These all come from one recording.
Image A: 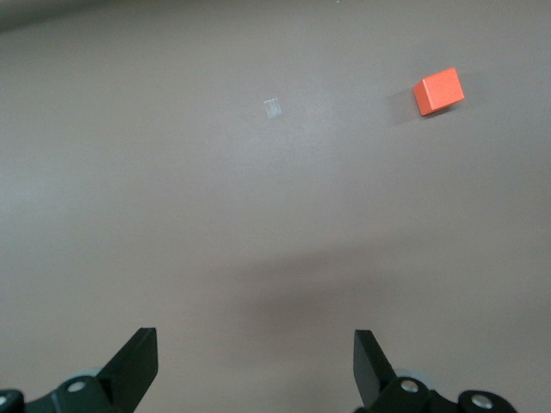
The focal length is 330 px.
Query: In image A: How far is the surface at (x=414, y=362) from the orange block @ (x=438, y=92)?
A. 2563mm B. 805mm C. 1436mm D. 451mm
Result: D
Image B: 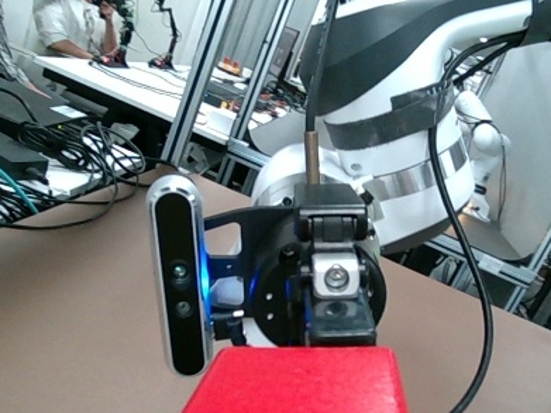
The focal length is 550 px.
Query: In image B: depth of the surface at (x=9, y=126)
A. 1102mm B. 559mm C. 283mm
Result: A
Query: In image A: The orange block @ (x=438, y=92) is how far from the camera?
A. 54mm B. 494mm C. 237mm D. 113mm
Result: B
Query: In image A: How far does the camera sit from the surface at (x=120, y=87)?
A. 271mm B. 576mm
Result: B
